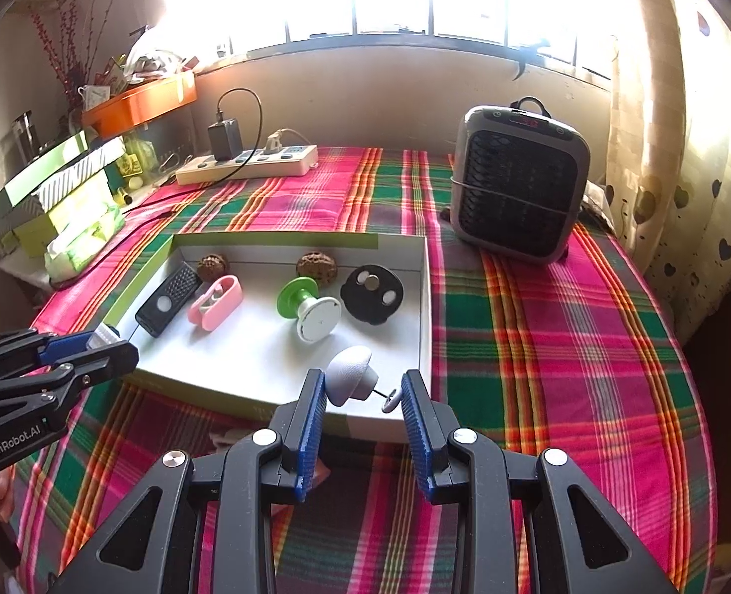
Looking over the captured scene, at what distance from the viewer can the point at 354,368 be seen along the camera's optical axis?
109 millimetres

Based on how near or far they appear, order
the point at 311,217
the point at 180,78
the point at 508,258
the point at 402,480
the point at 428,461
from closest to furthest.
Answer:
the point at 428,461, the point at 402,480, the point at 508,258, the point at 311,217, the point at 180,78

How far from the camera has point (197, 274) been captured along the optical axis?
237 millimetres

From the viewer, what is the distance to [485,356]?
191 millimetres

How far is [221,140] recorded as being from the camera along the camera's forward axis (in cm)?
40.9

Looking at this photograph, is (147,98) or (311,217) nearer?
(311,217)

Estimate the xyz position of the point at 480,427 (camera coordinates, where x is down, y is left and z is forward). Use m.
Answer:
(0.075, -0.067, 0.157)

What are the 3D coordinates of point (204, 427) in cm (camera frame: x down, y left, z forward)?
(8.1, 9.9, 15.8)

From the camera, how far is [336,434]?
0.150m

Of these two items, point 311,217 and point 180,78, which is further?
point 180,78

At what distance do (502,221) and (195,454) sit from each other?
0.938ft

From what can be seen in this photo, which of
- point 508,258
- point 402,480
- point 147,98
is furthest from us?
point 147,98

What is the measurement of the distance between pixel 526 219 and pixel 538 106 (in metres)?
0.391

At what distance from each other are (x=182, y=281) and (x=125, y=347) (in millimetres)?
106

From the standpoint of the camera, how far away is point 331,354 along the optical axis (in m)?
0.196

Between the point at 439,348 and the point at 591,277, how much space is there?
194mm

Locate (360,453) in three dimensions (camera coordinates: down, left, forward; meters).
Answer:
(0.084, 0.002, 0.151)

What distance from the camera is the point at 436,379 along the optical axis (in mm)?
182

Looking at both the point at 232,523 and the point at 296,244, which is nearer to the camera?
the point at 232,523

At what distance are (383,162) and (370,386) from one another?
0.413 meters

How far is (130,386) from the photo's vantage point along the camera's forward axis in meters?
0.174

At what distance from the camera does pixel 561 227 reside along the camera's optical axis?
0.212 m

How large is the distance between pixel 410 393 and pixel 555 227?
20.3 centimetres
